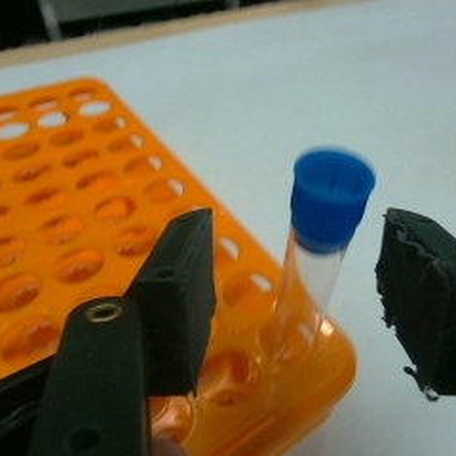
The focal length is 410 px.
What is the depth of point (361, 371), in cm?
17.7
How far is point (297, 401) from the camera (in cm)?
12.0
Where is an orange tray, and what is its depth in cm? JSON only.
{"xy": [29, 189], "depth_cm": 18.3}
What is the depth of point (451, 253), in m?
0.08
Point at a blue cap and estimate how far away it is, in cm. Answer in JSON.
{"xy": [335, 175], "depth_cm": 8.4}
